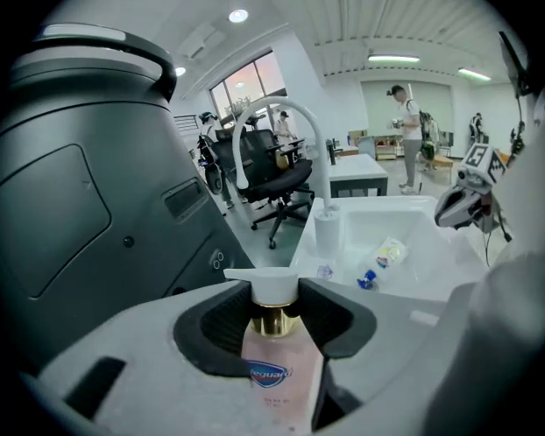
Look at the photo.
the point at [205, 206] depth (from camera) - 1 foot
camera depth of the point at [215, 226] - 1 foot
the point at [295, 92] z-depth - 11 feet
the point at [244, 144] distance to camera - 4 feet
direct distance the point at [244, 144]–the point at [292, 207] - 3 feet
